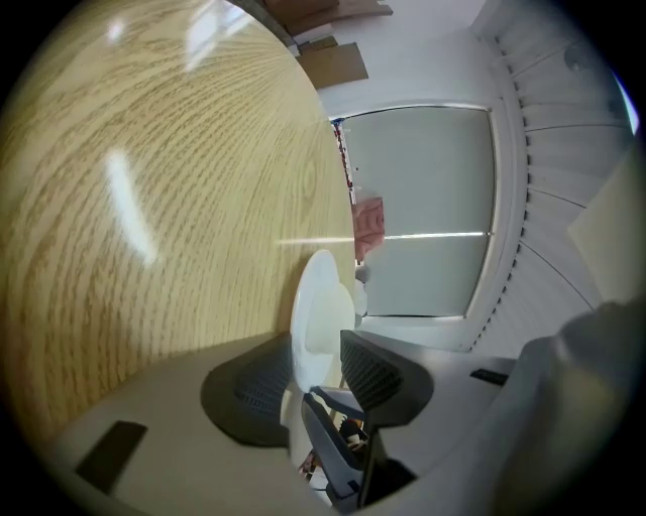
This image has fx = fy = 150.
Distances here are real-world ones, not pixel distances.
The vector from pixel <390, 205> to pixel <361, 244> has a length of 68 centimeters.
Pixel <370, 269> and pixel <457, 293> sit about 163 centimeters from each other.
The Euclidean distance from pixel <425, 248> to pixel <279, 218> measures 242 centimeters.
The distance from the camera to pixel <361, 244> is 184 centimeters.
